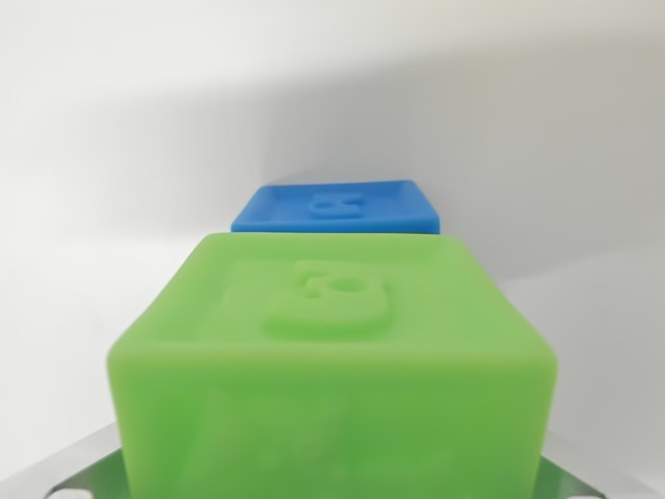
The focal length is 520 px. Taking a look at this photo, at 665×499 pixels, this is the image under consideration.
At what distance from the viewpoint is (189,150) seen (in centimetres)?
17.7

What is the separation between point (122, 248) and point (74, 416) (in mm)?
73

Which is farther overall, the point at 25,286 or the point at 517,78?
the point at 25,286

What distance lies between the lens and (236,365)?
0.07m

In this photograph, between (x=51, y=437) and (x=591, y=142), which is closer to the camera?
(x=591, y=142)

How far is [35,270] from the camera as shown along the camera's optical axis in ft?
0.62

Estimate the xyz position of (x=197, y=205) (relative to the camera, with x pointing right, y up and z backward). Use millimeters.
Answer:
(-49, 16, -182)

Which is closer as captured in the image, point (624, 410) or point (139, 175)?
point (139, 175)

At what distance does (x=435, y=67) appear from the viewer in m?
0.17

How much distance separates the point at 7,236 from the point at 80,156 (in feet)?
0.13

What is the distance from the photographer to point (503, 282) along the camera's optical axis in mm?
189

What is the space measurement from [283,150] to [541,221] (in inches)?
3.62

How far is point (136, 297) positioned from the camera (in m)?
0.19

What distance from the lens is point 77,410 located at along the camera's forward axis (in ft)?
0.67

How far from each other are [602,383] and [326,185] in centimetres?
12.8

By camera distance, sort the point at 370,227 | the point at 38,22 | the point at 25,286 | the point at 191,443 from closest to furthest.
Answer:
the point at 191,443
the point at 370,227
the point at 38,22
the point at 25,286

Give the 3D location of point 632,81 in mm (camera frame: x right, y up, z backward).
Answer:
(93, 54, -169)

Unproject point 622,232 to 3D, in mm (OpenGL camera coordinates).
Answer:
(97, 7, -183)

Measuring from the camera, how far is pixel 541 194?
7.07 inches

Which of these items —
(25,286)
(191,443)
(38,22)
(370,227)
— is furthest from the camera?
(25,286)

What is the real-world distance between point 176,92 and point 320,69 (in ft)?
0.15

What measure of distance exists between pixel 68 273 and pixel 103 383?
0.146 feet

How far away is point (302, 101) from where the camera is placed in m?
0.17
